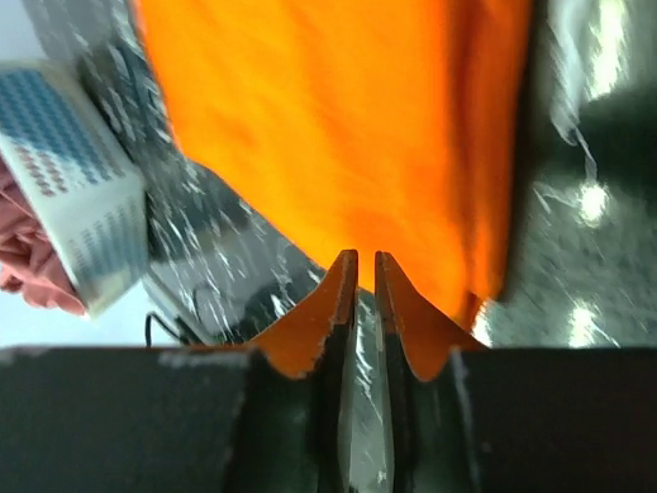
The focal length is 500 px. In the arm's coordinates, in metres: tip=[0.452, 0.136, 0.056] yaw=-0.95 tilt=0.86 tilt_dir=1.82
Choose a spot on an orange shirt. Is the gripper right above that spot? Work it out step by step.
Orange shirt: at (341, 50)
Going straight down, the gripper lands at: (426, 220)
Offset right in the image: about -0.035 m
Offset up in the image: about 0.051 m
Image right, in the arm's axes = (cos(yaw), sin(yaw)) = (cos(-0.95), sin(-0.95)) = (0.582, -0.813)
Image up, in the arm's axes = (-sin(yaw), cos(yaw)) = (0.813, 0.582)
Move = offset right * image right + offset up * image up = -0.035 * (0.582, -0.813) + 0.051 * (0.813, 0.582) = (0.021, 0.058) m
Goal = tip + move = (0.452, 0.136) + (0.021, 0.058) = (0.473, 0.194) m
Length of the move = sqrt(0.021^2 + 0.058^2) = 0.062 m
Lined up (within 0.02 m)? 0.062 >= 0.02, so no
